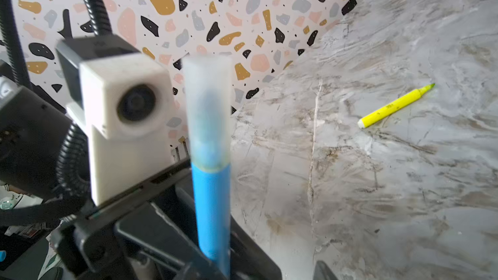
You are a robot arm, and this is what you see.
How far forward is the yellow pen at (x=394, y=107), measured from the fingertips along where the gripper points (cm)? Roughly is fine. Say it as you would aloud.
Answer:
Twenty-eight centimetres
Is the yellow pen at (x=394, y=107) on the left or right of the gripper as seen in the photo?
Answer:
Right
